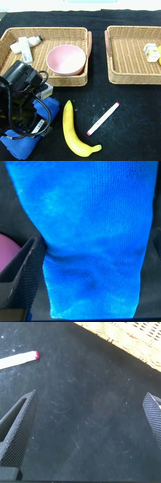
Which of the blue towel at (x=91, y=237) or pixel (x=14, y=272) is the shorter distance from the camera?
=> Going with pixel (x=14, y=272).
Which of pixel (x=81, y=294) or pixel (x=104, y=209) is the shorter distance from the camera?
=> Going with pixel (x=104, y=209).
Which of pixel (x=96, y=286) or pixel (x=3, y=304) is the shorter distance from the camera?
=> Going with pixel (x=3, y=304).
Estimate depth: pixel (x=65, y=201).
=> The depth is 91 mm.
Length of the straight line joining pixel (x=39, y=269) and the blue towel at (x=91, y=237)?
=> Straight line: 44 mm.
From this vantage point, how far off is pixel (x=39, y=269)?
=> About 106 mm.
